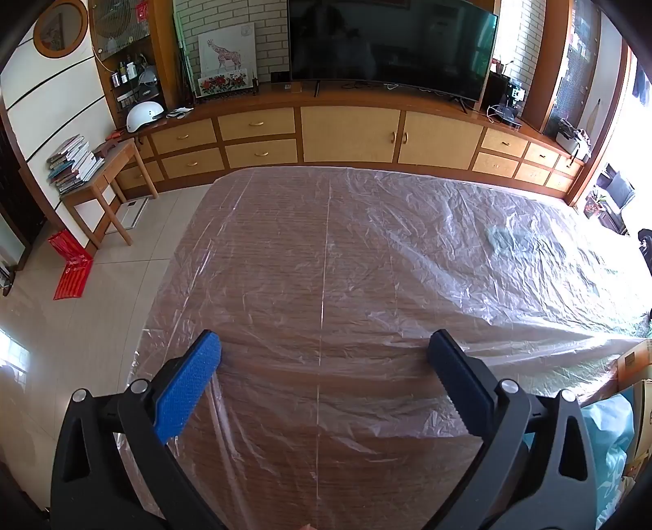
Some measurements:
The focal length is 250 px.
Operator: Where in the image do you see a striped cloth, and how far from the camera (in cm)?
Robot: There isn't a striped cloth in this view.
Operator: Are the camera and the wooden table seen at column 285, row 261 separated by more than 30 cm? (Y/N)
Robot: N
